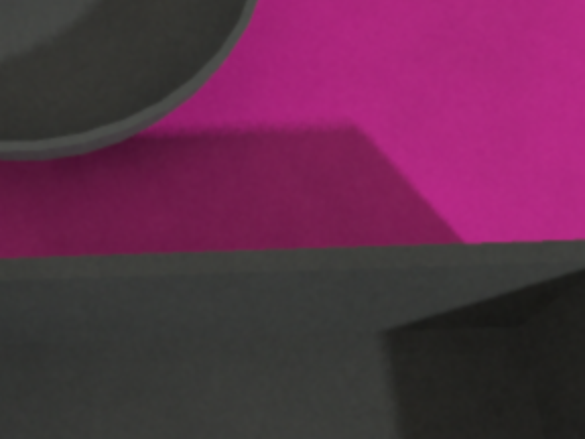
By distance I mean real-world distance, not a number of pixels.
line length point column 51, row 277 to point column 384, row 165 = 0.124m
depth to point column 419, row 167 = 0.245m
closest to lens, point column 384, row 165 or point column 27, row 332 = point column 27, row 332
